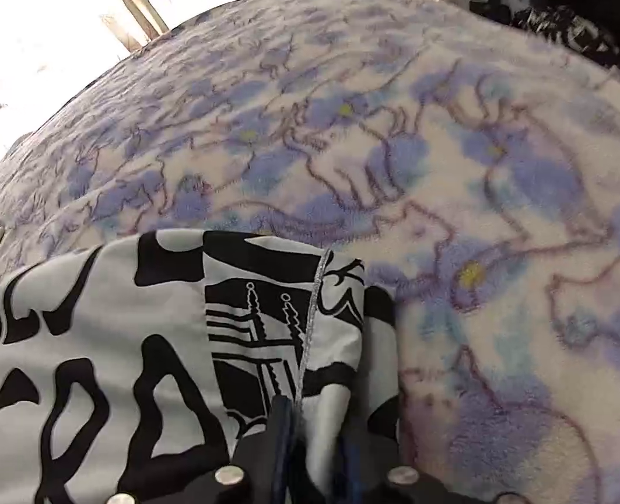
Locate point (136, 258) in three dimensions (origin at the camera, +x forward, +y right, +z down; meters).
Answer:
(0.157, -0.083, 0.001)

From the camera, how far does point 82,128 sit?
501mm

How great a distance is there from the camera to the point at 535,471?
9.2 cm

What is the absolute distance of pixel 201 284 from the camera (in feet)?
0.489

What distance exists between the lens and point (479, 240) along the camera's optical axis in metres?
0.162

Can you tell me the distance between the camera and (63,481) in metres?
0.094

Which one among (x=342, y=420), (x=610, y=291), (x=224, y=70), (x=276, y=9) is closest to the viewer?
(x=342, y=420)

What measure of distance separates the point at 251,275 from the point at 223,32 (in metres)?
0.618

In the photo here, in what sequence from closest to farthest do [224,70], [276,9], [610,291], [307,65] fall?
[610,291] → [307,65] → [224,70] → [276,9]

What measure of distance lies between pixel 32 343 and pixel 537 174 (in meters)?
0.287

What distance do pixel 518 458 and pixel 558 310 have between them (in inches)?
2.64

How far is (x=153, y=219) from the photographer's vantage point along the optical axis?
264 mm

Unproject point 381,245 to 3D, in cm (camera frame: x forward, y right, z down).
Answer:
(18.0, 3.6, -0.4)

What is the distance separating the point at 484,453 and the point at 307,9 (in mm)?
621

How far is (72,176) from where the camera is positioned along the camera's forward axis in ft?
1.319

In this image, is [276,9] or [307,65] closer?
[307,65]

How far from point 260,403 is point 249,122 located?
0.836ft

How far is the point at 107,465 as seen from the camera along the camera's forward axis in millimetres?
103

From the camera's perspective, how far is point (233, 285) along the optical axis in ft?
0.486

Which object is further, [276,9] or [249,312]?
[276,9]

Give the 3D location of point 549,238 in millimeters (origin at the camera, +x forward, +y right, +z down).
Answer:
(150, 118, -12)

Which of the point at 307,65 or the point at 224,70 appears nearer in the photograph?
the point at 307,65

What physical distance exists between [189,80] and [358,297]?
44.2cm
